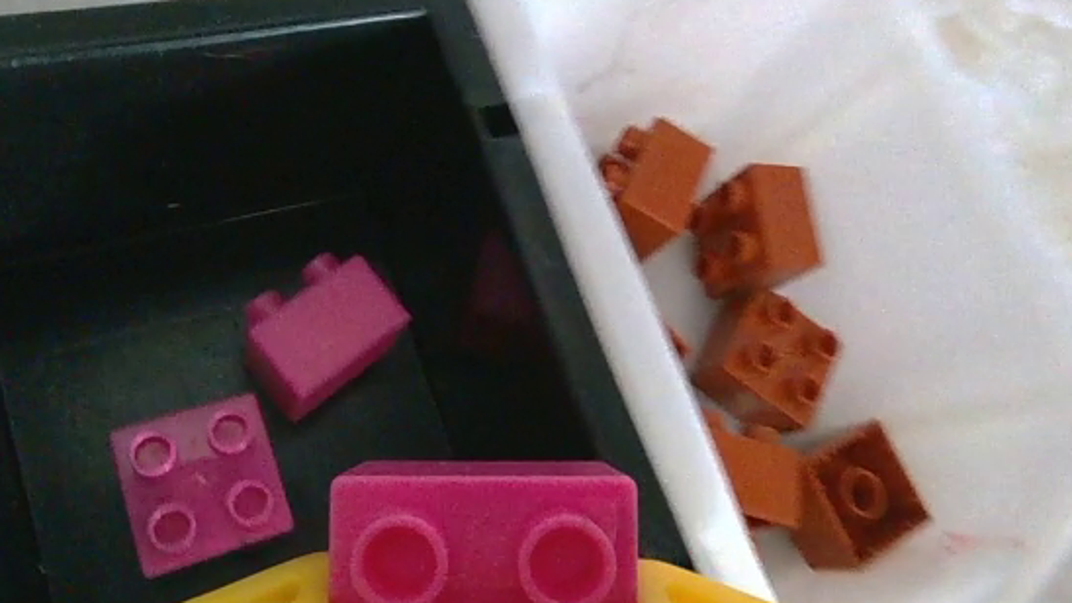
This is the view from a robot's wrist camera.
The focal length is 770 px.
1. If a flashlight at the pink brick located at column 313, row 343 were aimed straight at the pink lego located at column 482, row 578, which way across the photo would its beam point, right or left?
right
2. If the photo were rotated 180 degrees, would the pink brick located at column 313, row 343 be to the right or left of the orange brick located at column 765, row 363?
right
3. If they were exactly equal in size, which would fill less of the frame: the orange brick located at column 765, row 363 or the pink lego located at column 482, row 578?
the orange brick
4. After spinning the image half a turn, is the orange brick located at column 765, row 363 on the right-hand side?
no
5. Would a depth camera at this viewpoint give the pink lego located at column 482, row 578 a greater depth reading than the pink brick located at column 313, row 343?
no
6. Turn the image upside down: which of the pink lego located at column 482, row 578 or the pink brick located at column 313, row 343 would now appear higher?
the pink lego
